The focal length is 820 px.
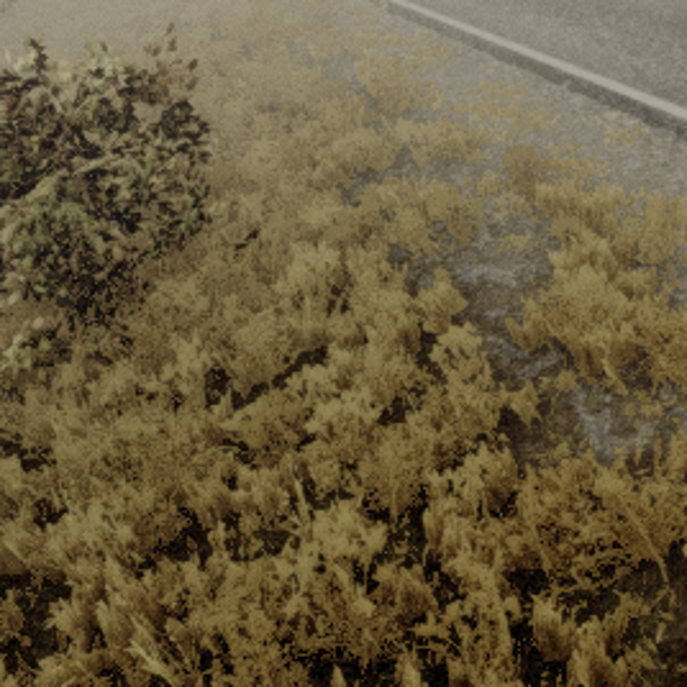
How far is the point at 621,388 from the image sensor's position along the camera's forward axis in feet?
18.2

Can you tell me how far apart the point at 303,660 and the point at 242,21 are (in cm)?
1300

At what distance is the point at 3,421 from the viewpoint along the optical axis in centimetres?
701

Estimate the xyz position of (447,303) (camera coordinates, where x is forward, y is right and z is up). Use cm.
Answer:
(690, 88, 35)

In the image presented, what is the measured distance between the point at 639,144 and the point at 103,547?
249 inches

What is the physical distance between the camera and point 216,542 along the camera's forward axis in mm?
5890

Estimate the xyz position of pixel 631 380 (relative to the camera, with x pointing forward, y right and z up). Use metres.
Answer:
(5.71, 2.03, -0.26)

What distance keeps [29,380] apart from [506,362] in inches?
161

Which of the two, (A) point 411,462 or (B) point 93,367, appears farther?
(B) point 93,367

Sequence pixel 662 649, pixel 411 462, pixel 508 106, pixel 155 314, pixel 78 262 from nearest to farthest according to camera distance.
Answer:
pixel 662 649, pixel 411 462, pixel 78 262, pixel 155 314, pixel 508 106

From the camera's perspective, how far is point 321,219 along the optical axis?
8.57m

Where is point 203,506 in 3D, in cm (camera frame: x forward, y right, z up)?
(588, -85, -98)

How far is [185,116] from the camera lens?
7917 millimetres

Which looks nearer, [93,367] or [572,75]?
[93,367]

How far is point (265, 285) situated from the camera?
25.5 feet

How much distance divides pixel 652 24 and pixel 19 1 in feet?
60.6

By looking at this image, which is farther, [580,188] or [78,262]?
[580,188]

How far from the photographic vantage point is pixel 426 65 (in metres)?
12.2

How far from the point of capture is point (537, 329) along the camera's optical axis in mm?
6229

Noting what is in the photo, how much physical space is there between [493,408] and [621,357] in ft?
3.24

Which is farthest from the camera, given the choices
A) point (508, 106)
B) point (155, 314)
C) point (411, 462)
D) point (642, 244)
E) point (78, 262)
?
point (508, 106)

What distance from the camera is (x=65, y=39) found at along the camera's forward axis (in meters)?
18.5

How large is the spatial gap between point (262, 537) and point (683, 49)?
8099 mm
